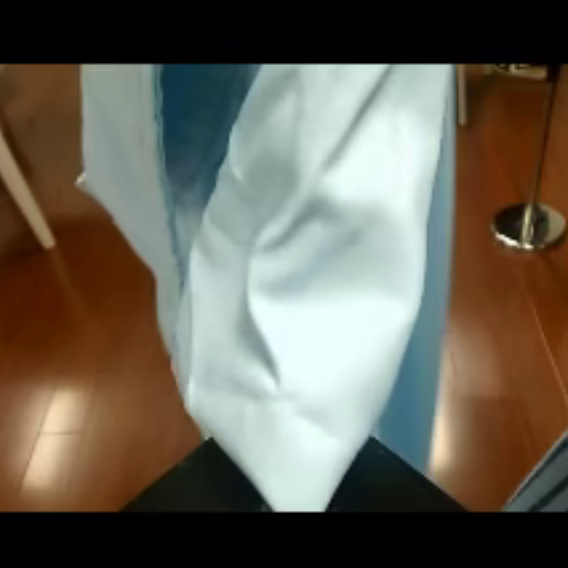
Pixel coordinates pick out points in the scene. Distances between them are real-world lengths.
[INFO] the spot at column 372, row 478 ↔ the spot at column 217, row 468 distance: 30 millimeters
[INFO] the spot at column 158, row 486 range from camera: 109 millimeters
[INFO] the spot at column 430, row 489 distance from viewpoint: 112 millimeters
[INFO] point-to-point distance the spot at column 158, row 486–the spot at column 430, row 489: 50 millimeters
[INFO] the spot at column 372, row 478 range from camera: 115 millimeters
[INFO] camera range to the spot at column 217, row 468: 118 millimeters
